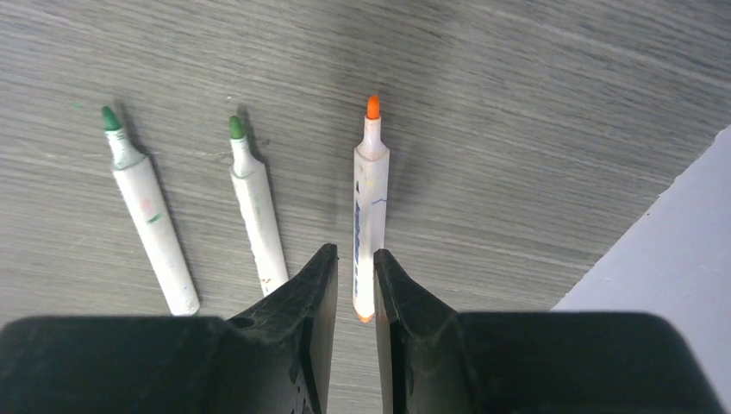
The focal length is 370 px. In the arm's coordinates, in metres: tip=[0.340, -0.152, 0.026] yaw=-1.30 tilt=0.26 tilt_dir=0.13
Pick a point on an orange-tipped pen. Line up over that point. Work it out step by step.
Orange-tipped pen: at (374, 103)
Where the gripper would land: (352, 242)
Gap right in the picture: about 0.008 m
Gap up in the picture: about 0.060 m
Picture right, in the arm's axes = (cos(yaw), sin(yaw)) = (cos(-1.30), sin(-1.30)) = (0.267, -0.964)
Picture up, in the arm's axes = (-sin(yaw), cos(yaw)) = (0.964, 0.267)
Move = gap right * picture right + gap up * picture up = 0.008 * (0.267, -0.964) + 0.060 * (0.964, 0.267) = (0.060, 0.008) m
Target = tip + move = (0.340, -0.152) + (0.060, 0.008) = (0.400, -0.144) m
Length of the move = sqrt(0.060^2 + 0.008^2) = 0.061 m
Lined up before the move (within 0.02 m)? 0.061 >= 0.02, so no
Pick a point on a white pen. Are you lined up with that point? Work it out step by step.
White pen: at (133, 172)
Where the gripper would land: (352, 242)
Gap right in the picture: about -0.078 m
Gap up in the picture: about 0.036 m
Picture right, in the arm's axes = (cos(yaw), sin(yaw)) = (cos(-1.30), sin(-1.30)) = (0.267, -0.964)
Picture up, in the arm's axes = (-sin(yaw), cos(yaw)) = (0.964, 0.267)
Move = gap right * picture right + gap up * picture up = -0.078 * (0.267, -0.964) + 0.036 * (0.964, 0.267) = (0.014, 0.085) m
Target = tip + move = (0.340, -0.152) + (0.014, 0.085) = (0.354, -0.067) m
Length of the move = sqrt(0.014^2 + 0.085^2) = 0.086 m
Lined up (within 0.02 m)? 0.086 >= 0.02, so no
